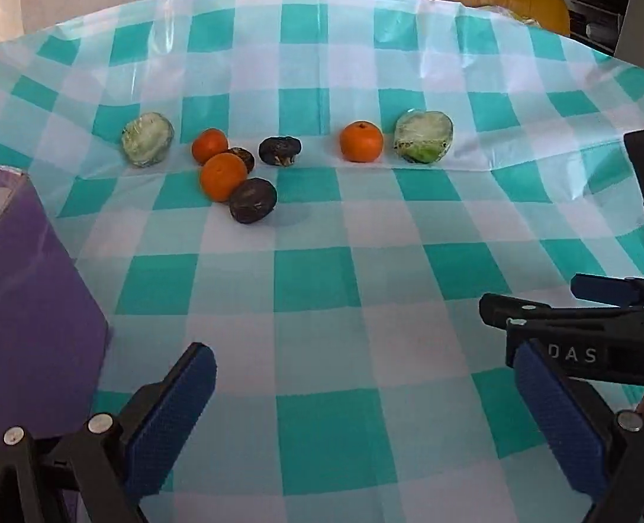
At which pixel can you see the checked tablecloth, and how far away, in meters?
[368,304], 0.236 meters

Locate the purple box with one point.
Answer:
(13, 328)

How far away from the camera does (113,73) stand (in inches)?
14.01

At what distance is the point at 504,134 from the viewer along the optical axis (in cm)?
36.3

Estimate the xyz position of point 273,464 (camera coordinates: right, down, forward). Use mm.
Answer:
(-27, 102, 163)

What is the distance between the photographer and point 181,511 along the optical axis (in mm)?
141

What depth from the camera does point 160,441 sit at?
0.252 feet

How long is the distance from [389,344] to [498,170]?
259 millimetres

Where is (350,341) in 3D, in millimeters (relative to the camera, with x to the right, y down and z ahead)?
(17, 48, 216)

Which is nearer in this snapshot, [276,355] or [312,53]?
[276,355]

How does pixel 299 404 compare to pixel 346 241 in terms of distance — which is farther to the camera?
pixel 346 241

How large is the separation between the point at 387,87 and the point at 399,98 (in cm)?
1.8

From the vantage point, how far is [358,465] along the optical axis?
6.41 inches

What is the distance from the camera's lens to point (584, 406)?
6.5 centimetres

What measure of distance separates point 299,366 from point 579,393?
0.16m

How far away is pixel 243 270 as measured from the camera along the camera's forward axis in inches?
10.04

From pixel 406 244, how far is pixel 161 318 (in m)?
0.19

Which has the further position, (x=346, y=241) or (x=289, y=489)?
(x=346, y=241)

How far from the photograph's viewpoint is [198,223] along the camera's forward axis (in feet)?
0.95
